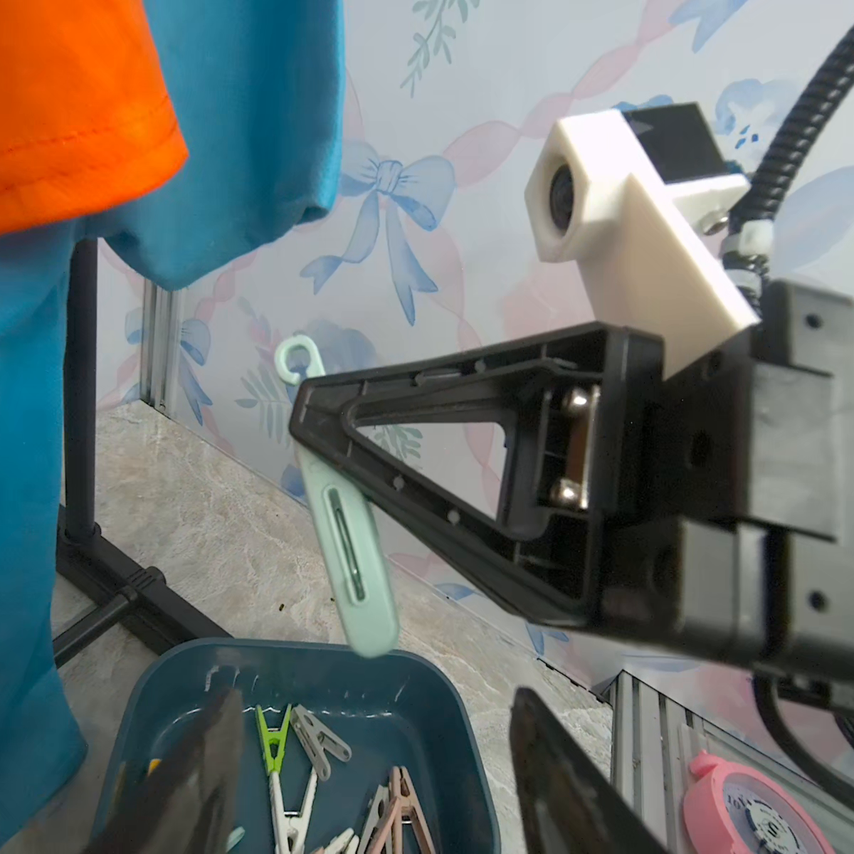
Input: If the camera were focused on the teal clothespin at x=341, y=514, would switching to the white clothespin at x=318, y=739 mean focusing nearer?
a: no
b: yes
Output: a: no
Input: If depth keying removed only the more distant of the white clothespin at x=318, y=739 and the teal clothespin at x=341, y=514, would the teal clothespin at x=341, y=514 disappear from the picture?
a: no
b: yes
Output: a: no
